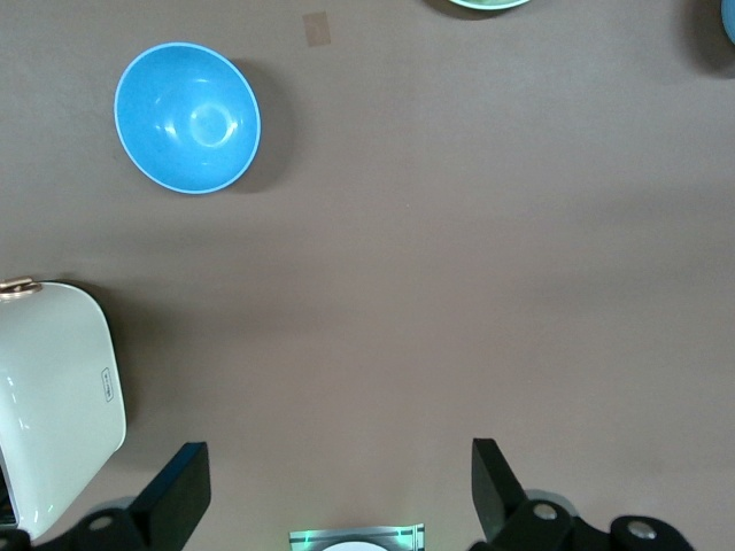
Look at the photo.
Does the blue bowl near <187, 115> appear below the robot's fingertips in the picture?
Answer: no
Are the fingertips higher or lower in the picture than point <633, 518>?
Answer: higher
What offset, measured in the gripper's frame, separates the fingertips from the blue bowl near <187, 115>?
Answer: 18.0 cm left, 20.7 cm up and 31.4 cm forward
